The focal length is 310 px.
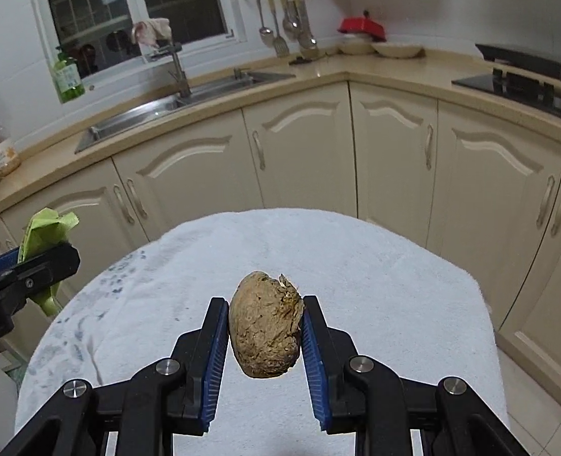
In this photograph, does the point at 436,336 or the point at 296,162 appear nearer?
the point at 436,336

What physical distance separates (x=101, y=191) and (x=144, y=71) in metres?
0.644

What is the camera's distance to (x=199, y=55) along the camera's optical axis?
47.48 inches

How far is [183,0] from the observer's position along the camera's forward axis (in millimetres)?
1088

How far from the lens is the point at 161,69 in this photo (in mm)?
1126

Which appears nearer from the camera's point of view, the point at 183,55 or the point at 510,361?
the point at 510,361

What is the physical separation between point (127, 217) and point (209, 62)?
821 millimetres

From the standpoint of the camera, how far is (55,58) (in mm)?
906

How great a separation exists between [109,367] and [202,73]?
1.291 meters

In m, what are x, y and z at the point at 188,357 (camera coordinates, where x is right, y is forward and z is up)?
(-0.027, 0.084, -0.038)

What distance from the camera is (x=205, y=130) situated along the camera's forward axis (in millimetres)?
844

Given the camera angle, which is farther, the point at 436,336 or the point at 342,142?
the point at 342,142

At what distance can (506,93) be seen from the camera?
58.9cm

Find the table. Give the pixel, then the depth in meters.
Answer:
(395, 278), 0.324 meters

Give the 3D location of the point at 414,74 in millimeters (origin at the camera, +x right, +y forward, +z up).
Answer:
(415, 814, 463)

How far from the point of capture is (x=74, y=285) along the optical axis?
0.858 meters

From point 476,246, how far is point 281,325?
888mm

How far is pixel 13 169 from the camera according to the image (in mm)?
884
